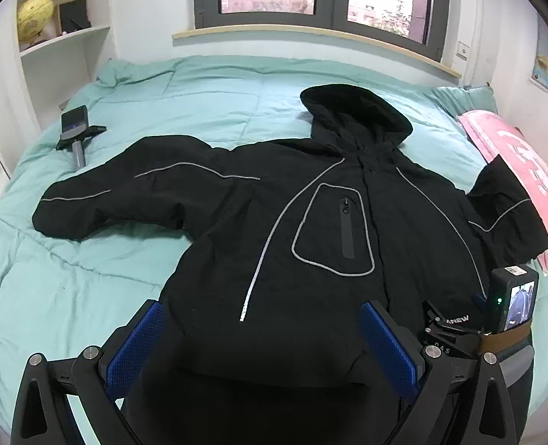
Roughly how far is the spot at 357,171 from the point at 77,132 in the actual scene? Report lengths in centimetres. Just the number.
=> 68.5
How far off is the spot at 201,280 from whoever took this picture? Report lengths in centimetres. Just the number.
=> 25.7
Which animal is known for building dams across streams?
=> The beaver is known for building dams across streams.
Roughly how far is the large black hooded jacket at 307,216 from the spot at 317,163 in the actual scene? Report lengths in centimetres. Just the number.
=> 12.2
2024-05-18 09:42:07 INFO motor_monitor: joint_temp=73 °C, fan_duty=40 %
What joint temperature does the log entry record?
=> 73 °C
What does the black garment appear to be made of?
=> Woven synthetic fabric
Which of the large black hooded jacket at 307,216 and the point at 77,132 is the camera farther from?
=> point at 77,132
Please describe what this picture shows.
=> A black garment with pale piping is spread out on a light green bed beneath a window, with two gripper jaws bearing blue pads in the foreground.
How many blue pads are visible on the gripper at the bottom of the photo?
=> There are two blue pads.
